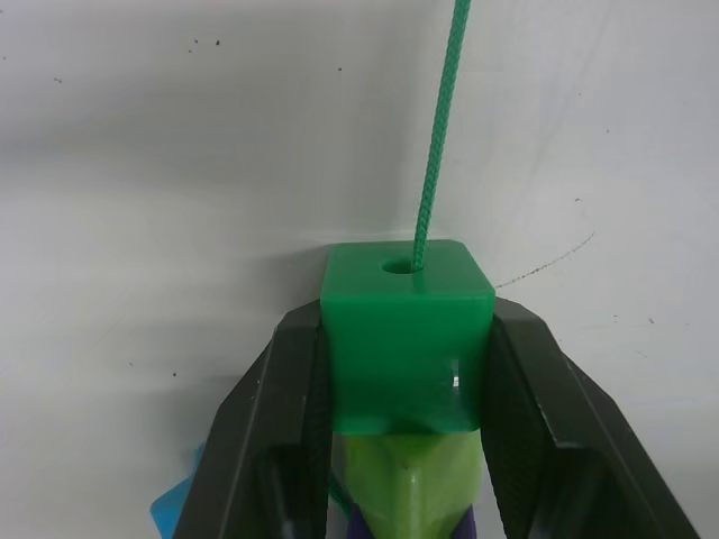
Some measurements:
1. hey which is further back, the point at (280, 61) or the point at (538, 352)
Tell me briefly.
the point at (280, 61)
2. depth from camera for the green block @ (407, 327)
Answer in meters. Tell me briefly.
Around 0.074 metres.
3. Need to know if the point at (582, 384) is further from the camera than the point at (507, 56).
No
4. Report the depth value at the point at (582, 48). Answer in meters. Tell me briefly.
Close to 0.087 metres.
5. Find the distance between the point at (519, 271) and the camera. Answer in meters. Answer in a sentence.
The point at (519, 271) sits about 0.103 metres away.
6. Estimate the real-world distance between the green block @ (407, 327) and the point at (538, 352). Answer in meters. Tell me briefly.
Looks like 0.021 metres.
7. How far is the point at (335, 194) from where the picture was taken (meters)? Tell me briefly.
Depth: 0.098 metres.
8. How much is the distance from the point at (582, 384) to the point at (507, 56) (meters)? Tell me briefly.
Roughly 0.063 metres in a straight line.
